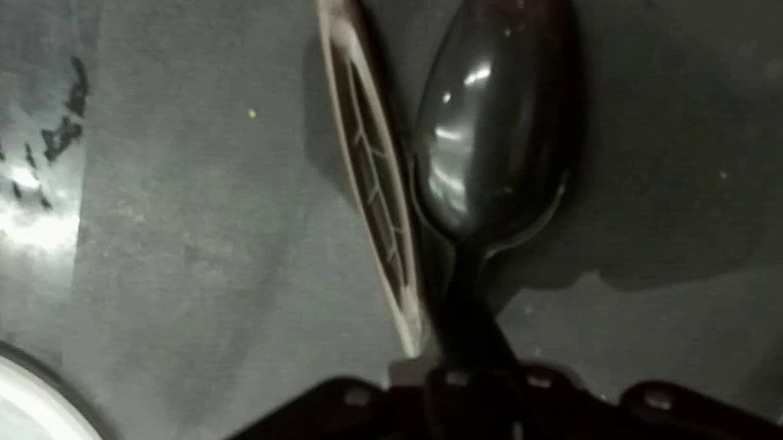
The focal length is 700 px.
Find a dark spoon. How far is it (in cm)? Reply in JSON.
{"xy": [501, 98], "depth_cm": 14.0}
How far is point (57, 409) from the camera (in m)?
0.23
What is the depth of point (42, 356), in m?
0.22
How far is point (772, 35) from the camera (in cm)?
14.1
